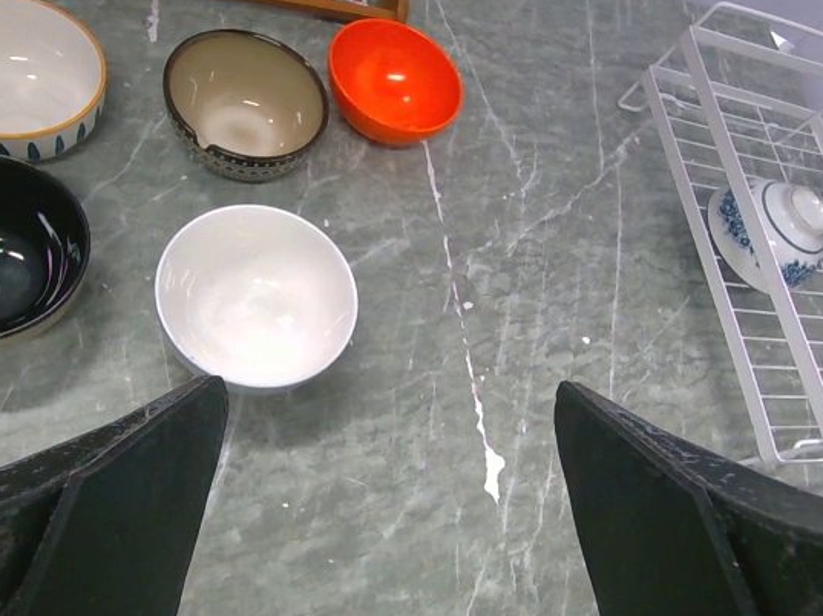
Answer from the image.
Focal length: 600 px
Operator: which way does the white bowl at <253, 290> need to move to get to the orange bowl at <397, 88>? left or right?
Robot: Right.
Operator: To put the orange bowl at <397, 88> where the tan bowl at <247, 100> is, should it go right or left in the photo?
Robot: Left.
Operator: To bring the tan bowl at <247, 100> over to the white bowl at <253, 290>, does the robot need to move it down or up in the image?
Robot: Down.
